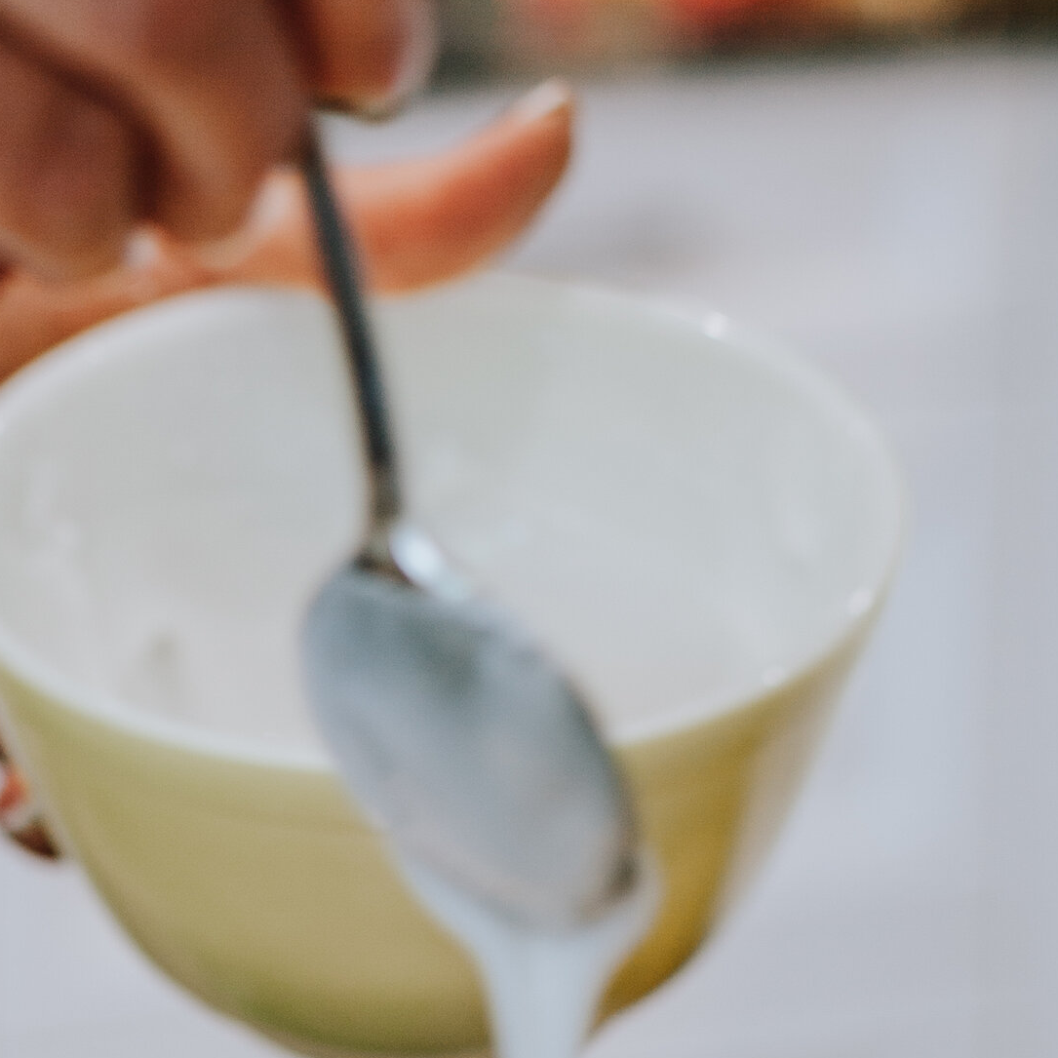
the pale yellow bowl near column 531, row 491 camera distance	67.3 centimeters
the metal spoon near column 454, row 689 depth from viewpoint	56.1 centimeters
